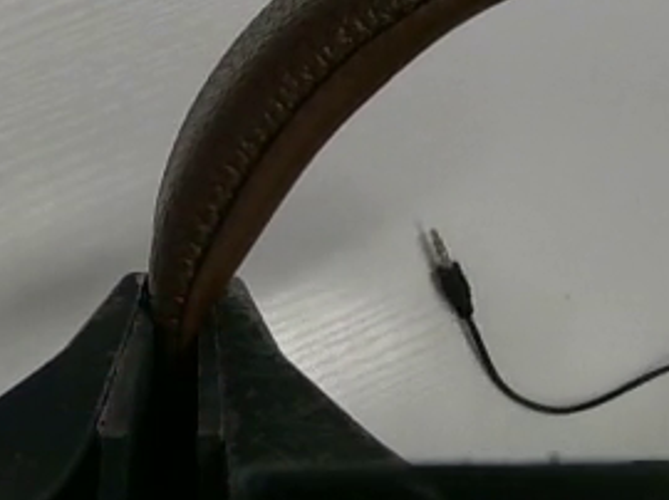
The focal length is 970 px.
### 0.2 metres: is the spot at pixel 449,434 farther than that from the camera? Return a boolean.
true

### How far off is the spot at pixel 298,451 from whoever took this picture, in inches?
3.2

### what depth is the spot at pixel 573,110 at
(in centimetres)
36.0

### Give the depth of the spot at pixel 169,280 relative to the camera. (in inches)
4.6

